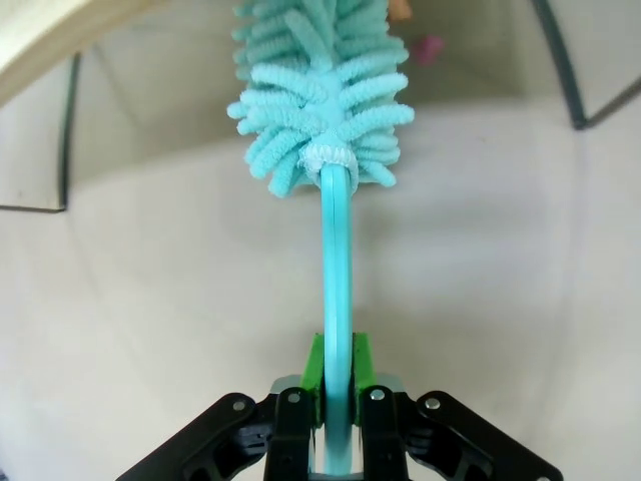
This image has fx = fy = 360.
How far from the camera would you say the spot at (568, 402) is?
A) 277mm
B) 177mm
B) 177mm
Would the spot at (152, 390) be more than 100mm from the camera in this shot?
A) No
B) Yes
B) Yes
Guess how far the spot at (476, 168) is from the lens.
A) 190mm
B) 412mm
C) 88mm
A) 190mm
